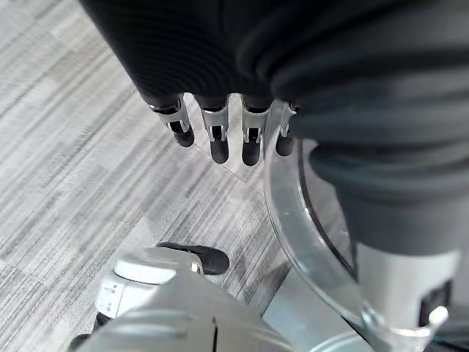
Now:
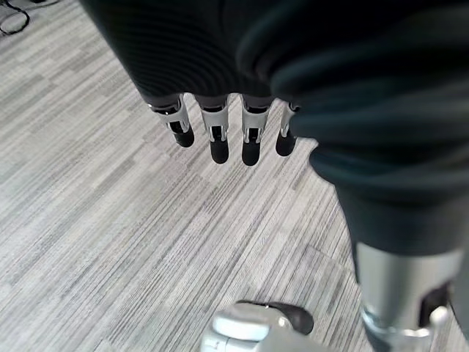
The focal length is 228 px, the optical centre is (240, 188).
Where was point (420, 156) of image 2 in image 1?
on the gripper
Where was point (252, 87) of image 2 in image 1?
on the gripper
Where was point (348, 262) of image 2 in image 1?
hidden
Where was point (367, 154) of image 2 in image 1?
on the gripper
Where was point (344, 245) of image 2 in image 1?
hidden
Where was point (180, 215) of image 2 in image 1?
[16, 78]
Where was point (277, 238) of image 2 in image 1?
[142, 122]
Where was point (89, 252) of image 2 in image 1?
out of view
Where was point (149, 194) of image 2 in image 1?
out of view
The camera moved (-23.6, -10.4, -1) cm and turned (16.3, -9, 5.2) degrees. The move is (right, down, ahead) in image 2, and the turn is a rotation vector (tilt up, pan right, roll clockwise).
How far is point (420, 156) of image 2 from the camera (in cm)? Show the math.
Same point in image 1: it moves with the camera, so can't triangulate
Depth ≈ 4.3 cm
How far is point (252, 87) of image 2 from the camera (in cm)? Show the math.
Same point in image 1: it moves with the camera, so can't triangulate
Depth ≈ 7.8 cm
